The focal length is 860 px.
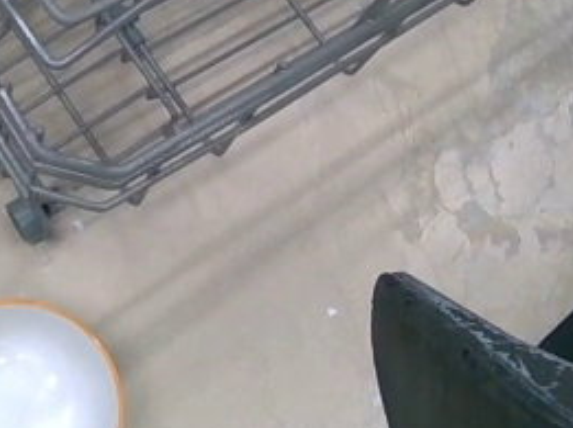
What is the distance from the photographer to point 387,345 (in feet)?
0.469

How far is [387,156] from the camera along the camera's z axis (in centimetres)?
59.1

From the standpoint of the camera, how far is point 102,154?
50.4 centimetres

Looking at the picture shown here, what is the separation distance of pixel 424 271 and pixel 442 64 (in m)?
0.155

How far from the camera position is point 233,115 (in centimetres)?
40.2

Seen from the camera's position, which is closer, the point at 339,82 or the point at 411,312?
the point at 411,312

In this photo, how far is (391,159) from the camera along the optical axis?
59.1cm

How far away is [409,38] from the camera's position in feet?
2.054

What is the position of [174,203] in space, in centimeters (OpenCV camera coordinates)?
(-7.1, -0.7, 53.3)

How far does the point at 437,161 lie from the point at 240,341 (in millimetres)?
190

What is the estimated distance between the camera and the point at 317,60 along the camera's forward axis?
425 millimetres

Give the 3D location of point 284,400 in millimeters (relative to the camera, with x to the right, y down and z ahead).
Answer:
(-3, 110, 519)

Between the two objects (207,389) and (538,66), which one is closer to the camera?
(207,389)

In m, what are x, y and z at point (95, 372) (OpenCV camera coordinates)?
(-0.101, 0.083, 0.448)

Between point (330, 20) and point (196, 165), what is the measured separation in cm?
14.9

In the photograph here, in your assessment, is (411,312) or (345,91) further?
(345,91)

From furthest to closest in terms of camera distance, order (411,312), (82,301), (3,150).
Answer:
(82,301)
(3,150)
(411,312)

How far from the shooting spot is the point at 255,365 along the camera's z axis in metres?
0.520

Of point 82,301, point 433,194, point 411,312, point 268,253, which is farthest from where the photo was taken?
point 433,194

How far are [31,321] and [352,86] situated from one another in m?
0.277

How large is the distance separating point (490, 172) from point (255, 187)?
0.170 metres

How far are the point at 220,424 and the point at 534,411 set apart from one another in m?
0.429

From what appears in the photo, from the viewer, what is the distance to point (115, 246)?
20.20 inches
